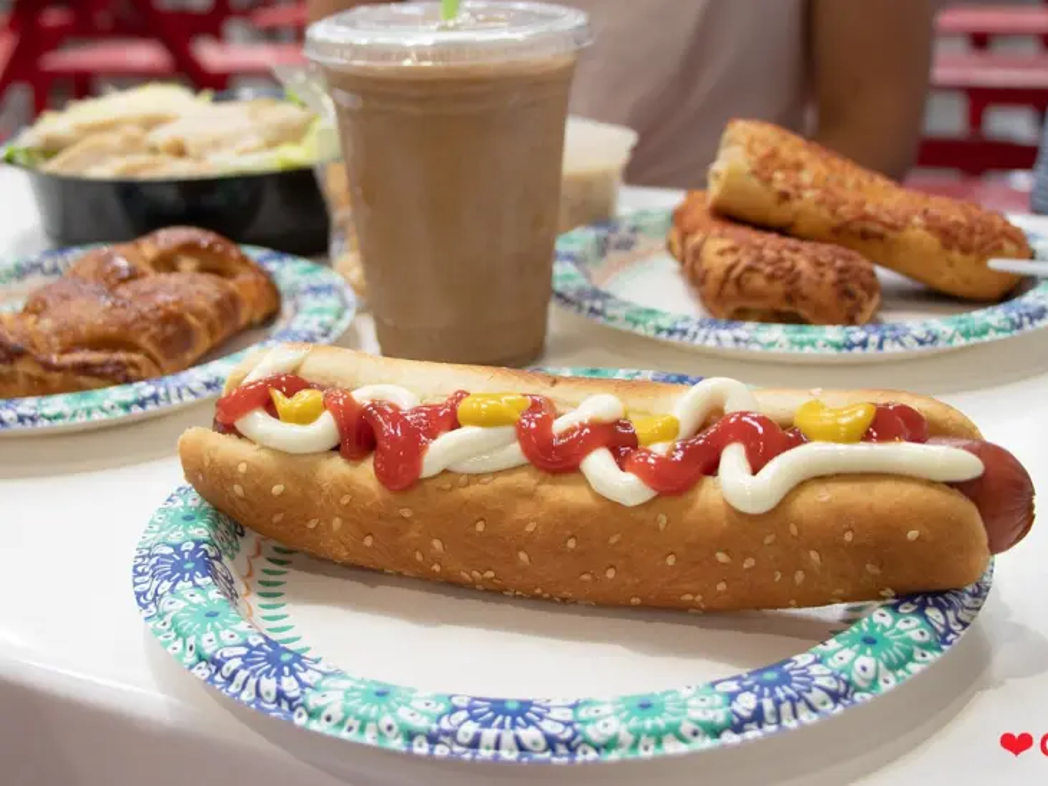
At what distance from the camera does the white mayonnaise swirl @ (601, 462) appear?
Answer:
407 mm.
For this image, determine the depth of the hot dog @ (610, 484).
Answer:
403 mm.
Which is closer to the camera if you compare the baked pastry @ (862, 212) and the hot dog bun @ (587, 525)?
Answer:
The hot dog bun.
